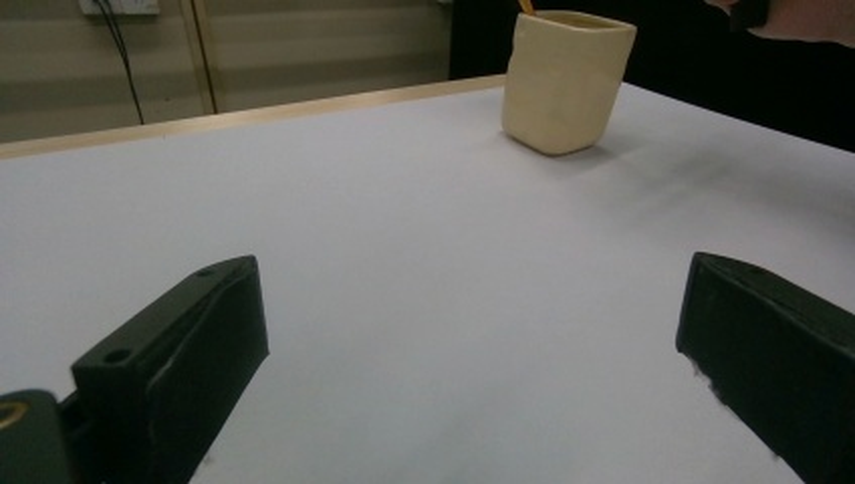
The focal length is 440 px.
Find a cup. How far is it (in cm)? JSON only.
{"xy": [571, 45], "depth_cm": 34.8}
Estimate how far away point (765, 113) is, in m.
0.743
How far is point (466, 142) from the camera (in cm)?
42.0
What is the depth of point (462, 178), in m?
0.359
